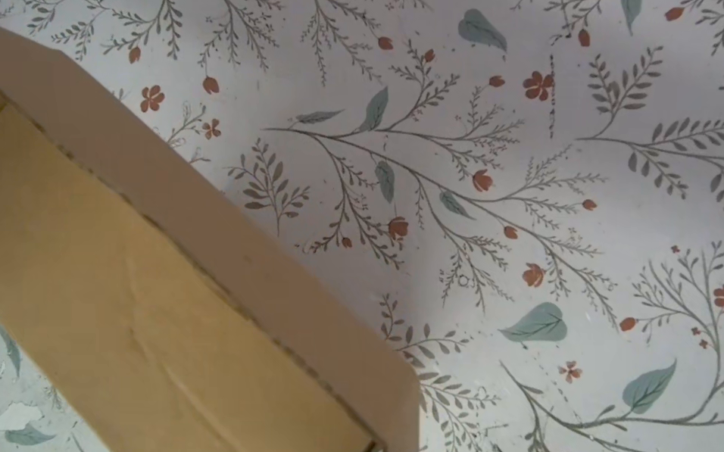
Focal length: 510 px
The surface at (658, 35) has a depth from the camera of 282 millimetres.
A straight line from the surface at (629, 359) to the surface at (549, 180) would be 98 millimetres long.
From where the picture was taken, the surface at (479, 46) is about 298 millimetres away.
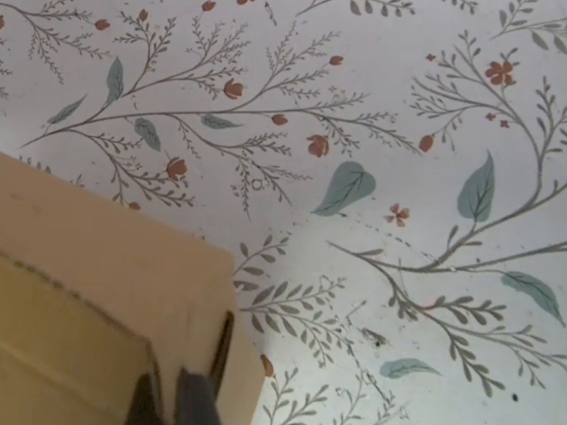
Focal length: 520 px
The surface at (218, 311) has a depth from the camera of 123 millimetres.
A straight line from the surface at (259, 143) to the surface at (397, 16) would be 103 millimetres long.
From where the picture was taken, the surface at (166, 74) is about 297 millimetres away.
